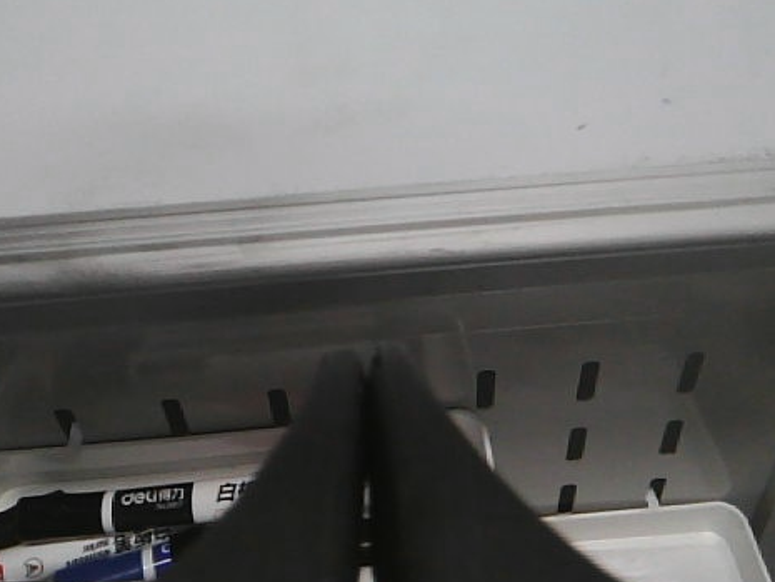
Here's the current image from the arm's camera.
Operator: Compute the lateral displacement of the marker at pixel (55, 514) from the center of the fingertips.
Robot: 11.5 cm left
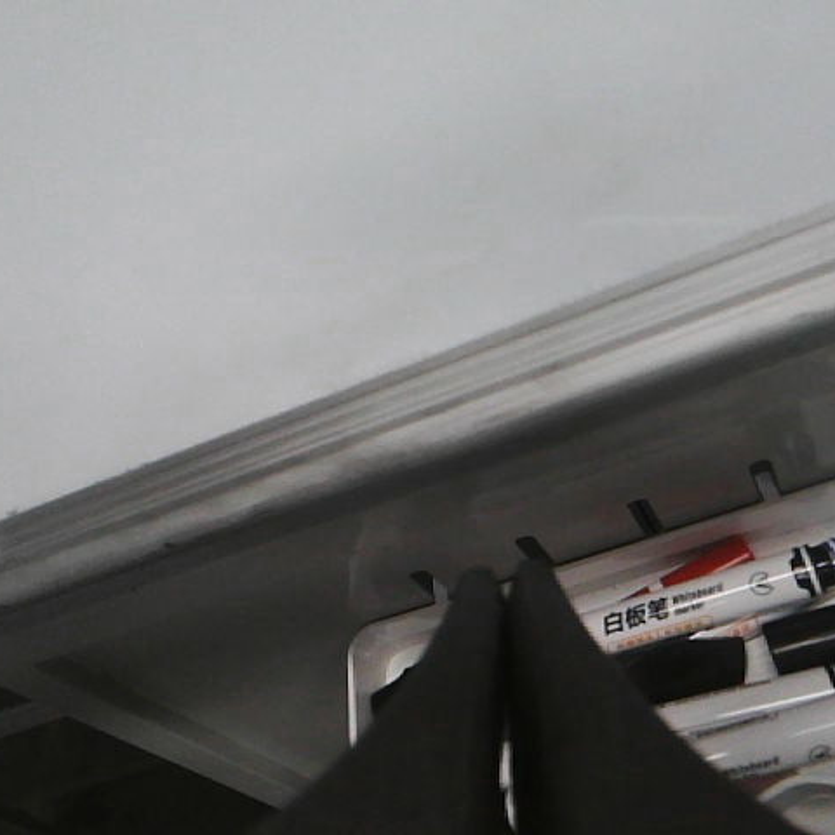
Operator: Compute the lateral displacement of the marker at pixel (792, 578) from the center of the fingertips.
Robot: 9.1 cm right
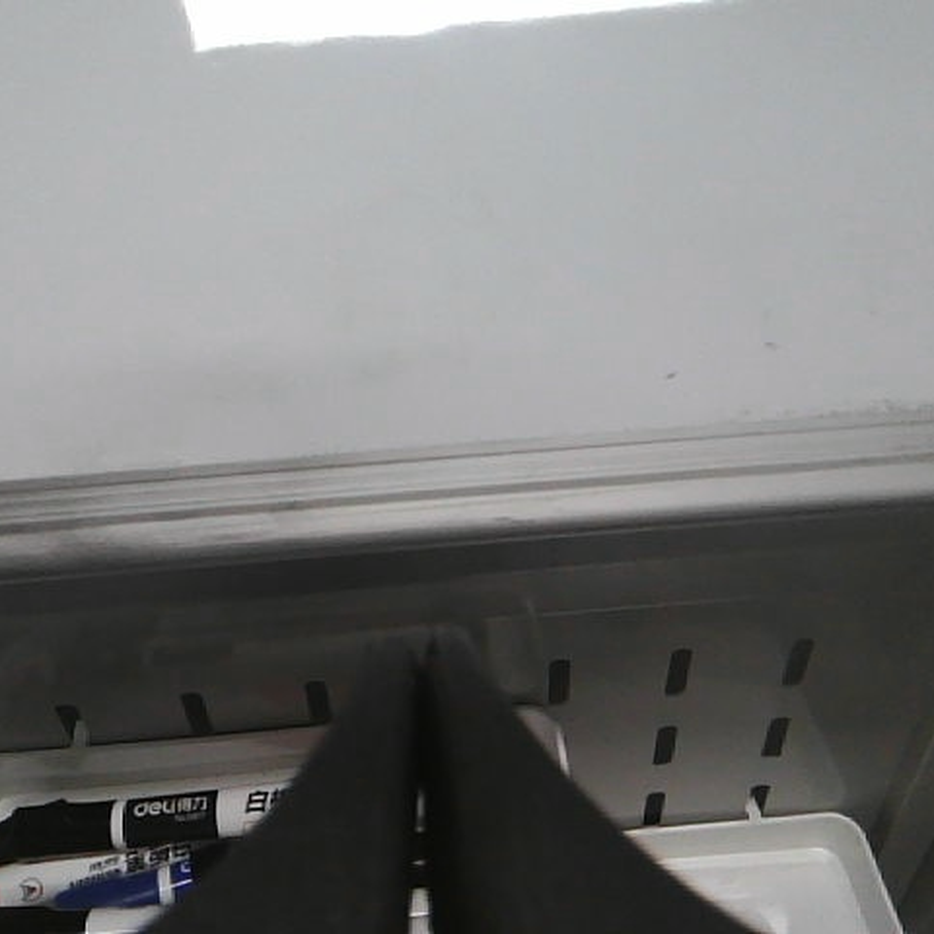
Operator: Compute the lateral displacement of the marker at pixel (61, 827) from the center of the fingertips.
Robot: 11.3 cm left
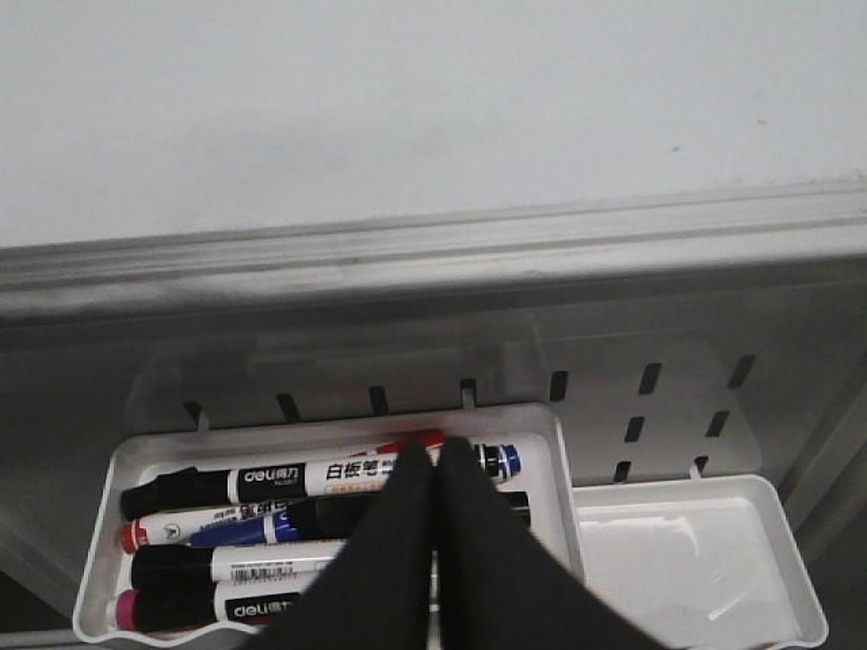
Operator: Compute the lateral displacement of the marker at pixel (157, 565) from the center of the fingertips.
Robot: 11.1 cm left
